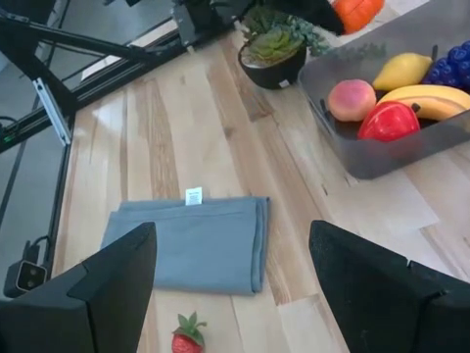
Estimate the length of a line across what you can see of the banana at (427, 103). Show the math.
Real span ≈ 3.6 cm
Edge pixels: (425, 118), (430, 84)
Apparent span = sqrt((430 - 425)^2 + (118 - 84)^2) = 34 px
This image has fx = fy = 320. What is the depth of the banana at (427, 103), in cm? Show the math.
Distance = focal length * real span / apparent span = 320 * 3.6 / 34 = 33.9 cm
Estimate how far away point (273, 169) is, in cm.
41.7
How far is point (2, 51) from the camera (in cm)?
61.4
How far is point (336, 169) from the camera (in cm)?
37.8
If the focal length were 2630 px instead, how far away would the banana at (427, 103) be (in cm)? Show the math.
Distance = focal length * real span / apparent span = 2630 * 3.6 / 34 = 278.5 cm
